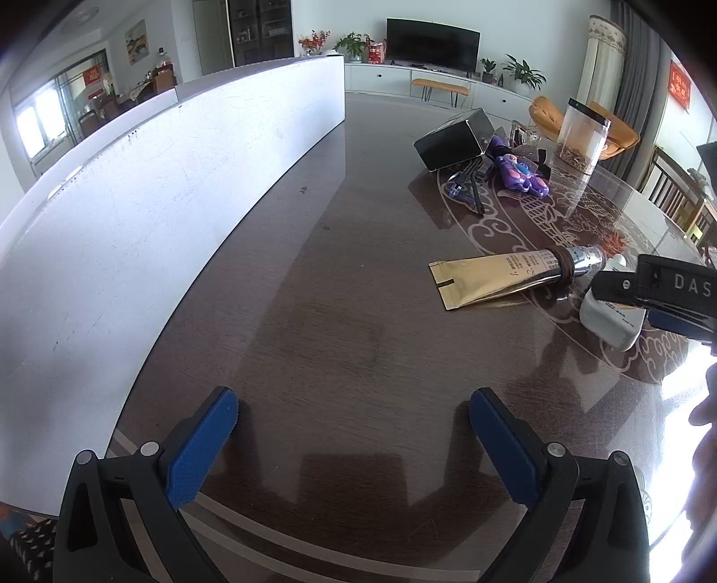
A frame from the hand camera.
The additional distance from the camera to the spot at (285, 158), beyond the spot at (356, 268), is 57 mm.
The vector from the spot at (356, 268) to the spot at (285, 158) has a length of 140 mm.
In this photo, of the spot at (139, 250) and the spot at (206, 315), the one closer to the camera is the spot at (139, 250).
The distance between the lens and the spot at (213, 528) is 81 mm.
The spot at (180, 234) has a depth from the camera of 130 mm.
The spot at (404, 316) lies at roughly 140 mm from the camera.
